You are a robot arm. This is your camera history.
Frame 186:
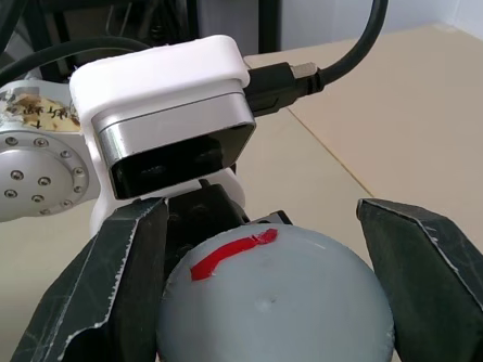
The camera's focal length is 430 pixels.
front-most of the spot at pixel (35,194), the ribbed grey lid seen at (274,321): The ribbed grey lid seen at (274,321).
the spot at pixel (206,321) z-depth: 81 millimetres.
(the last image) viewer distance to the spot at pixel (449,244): 70 millimetres.
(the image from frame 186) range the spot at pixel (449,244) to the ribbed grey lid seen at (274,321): 33 millimetres.
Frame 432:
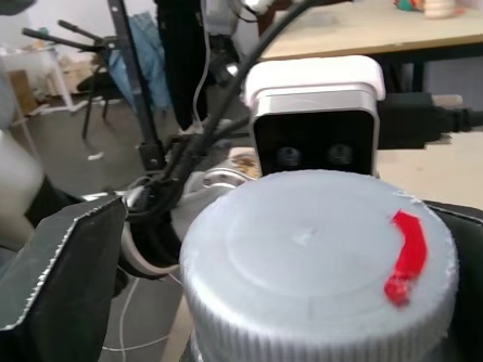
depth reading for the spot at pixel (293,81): 146 millimetres.
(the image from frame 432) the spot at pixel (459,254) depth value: 73 millimetres.
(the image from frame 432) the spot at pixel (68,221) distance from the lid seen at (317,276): 44 millimetres.
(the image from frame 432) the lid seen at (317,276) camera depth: 69 millimetres.
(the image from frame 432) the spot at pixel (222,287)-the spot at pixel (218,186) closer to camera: The spot at pixel (222,287).
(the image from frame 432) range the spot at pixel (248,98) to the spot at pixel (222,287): 93 millimetres.
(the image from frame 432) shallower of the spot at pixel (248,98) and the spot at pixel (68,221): The spot at pixel (68,221).
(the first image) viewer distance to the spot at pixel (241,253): 92 millimetres.
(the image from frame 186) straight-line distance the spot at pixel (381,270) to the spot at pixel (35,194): 175 millimetres.
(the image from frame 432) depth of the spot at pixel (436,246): 73 millimetres.
